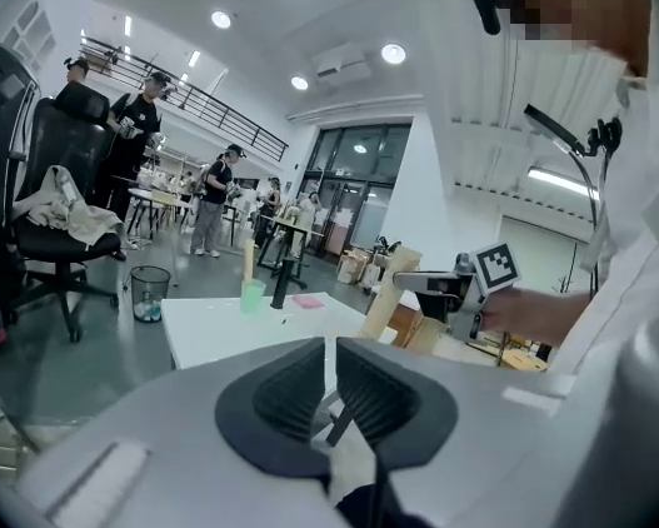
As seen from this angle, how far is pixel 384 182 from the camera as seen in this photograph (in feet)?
14.215

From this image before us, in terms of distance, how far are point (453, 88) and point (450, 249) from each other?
285.4 centimetres

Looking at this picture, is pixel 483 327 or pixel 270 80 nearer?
pixel 483 327

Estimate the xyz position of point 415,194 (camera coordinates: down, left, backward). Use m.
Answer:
(-1.491, -1.874, -3.693)

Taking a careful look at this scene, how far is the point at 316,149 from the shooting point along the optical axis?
5650 millimetres

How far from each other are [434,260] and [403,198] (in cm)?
152.3

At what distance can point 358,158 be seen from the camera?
4.844 metres

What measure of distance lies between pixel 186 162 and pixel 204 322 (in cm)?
589.6

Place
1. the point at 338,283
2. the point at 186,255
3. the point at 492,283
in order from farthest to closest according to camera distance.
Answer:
1. the point at 338,283
2. the point at 186,255
3. the point at 492,283

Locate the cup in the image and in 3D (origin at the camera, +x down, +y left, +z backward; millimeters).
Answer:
(253, 297), at (97, 219, -525)

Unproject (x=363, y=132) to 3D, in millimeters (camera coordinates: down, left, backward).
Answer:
(-3928, -991, -4798)

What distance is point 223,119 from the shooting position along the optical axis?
408.7 centimetres

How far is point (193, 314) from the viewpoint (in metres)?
0.413

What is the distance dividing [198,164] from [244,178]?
1.984m

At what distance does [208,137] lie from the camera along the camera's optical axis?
4122mm

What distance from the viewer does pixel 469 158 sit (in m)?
2.169

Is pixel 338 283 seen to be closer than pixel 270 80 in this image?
Yes

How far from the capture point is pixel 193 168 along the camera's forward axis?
424.3cm
